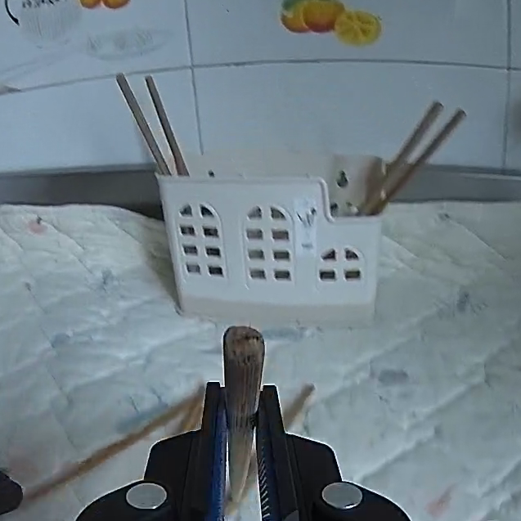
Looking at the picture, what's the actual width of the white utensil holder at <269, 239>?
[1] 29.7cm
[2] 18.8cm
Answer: [2]
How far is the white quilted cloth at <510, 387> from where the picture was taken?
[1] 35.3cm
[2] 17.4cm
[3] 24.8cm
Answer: [1]
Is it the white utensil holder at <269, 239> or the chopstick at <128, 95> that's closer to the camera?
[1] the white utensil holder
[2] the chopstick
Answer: [1]
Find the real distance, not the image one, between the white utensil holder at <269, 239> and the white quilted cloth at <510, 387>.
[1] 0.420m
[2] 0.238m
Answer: [2]
